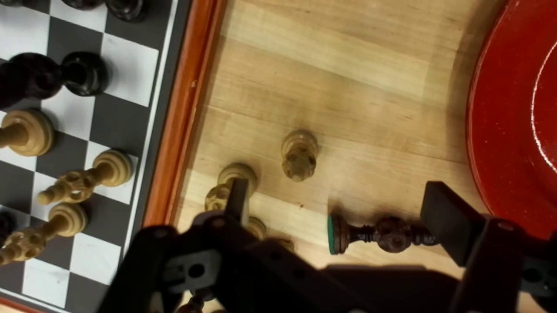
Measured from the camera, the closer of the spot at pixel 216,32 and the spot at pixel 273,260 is the spot at pixel 273,260.
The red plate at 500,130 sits 20cm from the camera.
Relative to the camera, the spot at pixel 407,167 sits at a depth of 24cm.
